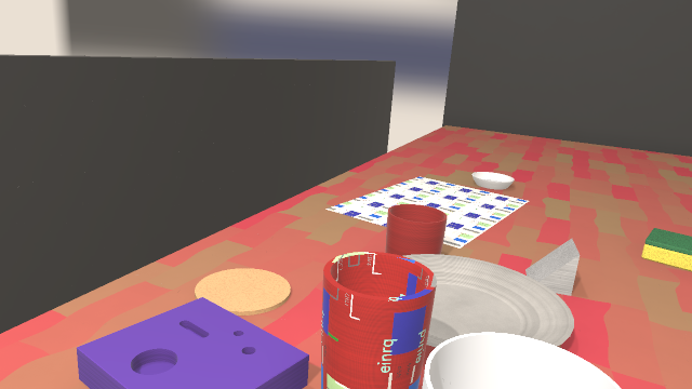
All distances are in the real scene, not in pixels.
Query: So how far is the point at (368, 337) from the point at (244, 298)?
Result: 198 millimetres
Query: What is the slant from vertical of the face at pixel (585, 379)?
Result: 0°
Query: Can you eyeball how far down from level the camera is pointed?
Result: 16°
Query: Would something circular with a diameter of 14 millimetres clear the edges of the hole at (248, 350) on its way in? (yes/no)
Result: no
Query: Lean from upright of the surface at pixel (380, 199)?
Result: 90°
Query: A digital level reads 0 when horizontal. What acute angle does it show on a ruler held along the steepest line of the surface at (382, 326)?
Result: 88°
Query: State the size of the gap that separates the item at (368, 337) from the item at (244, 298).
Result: 106 millimetres
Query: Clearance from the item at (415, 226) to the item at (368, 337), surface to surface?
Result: 197 millimetres
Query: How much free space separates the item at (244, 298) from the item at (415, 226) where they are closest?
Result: 133 millimetres
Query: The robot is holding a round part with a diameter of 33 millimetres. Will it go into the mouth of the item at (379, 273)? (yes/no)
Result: yes
